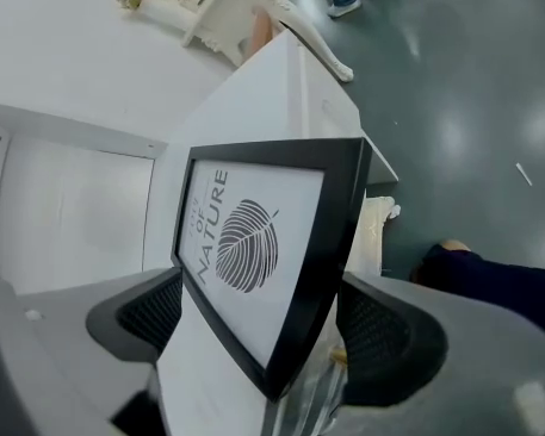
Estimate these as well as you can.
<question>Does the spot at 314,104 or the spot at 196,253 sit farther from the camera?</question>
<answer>I think the spot at 196,253.</answer>
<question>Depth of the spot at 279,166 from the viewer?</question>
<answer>It's about 4.0 inches away.</answer>
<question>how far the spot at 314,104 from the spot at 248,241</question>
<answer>It's about 4.8 inches.</answer>
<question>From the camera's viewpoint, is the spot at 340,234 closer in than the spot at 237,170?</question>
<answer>Yes.</answer>
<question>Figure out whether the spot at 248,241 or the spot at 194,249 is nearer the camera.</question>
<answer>I'd say the spot at 248,241.</answer>
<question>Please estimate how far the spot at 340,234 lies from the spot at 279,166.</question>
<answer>Roughly 2.0 inches.</answer>
